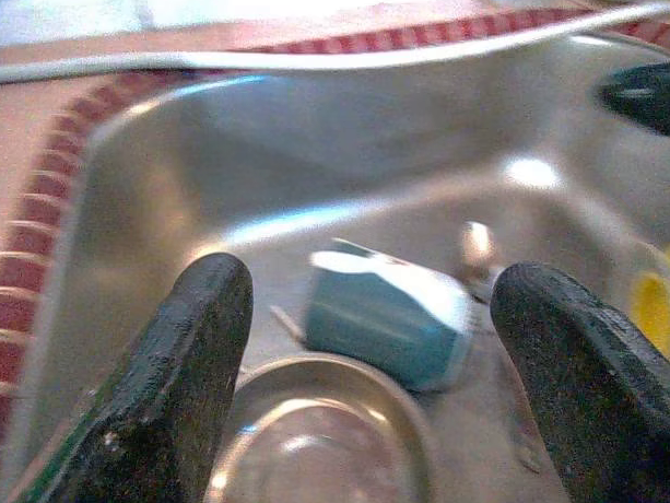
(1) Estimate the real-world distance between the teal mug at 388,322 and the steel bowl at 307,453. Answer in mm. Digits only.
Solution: 87
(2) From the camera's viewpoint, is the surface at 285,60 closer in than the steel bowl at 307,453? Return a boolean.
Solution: False
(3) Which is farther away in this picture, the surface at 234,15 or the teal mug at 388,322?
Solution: surface at 234,15
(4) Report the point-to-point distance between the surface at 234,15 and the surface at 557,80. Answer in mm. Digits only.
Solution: 260
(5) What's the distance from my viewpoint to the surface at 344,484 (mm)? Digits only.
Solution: 242
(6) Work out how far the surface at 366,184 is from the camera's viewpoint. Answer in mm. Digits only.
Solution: 387
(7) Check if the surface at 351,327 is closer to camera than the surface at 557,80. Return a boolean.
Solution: True
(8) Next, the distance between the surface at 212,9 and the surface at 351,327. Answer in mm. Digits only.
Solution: 265
